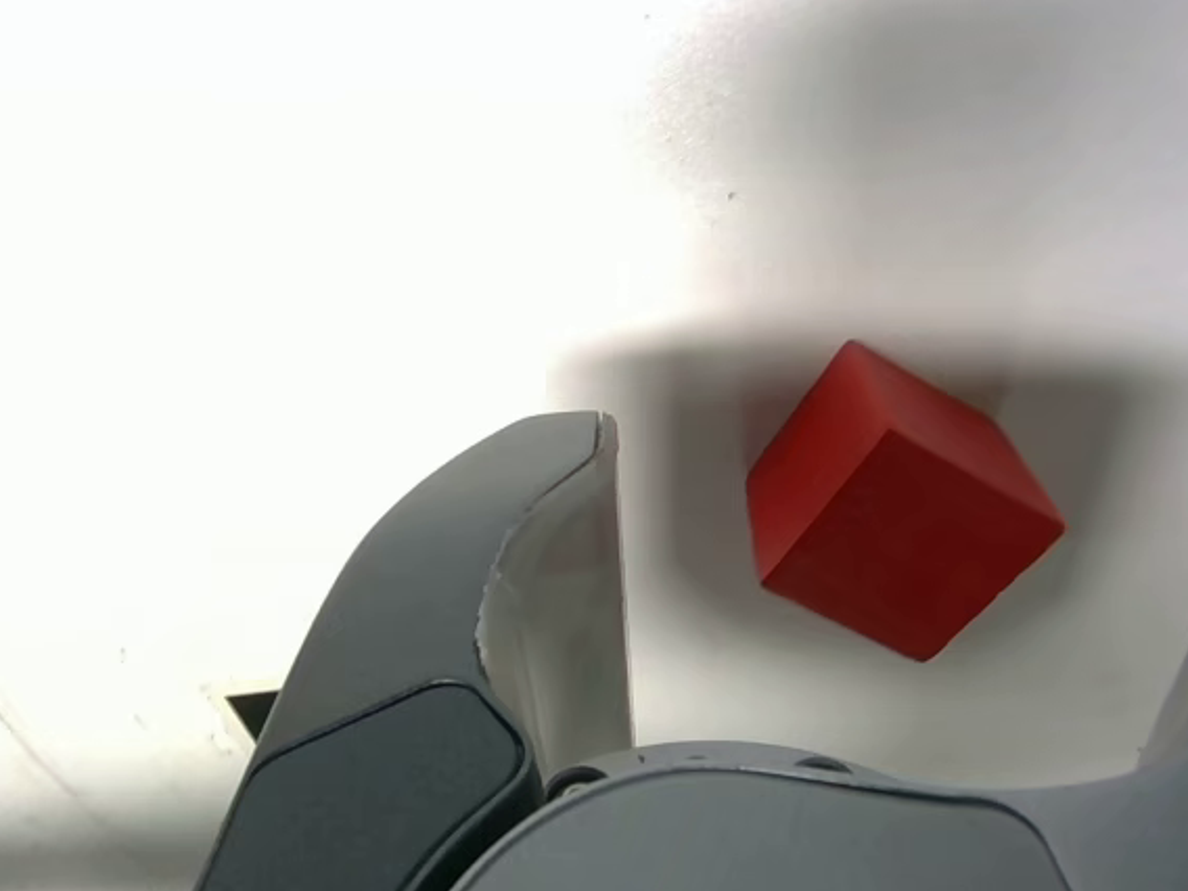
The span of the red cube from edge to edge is 5.5 cm.
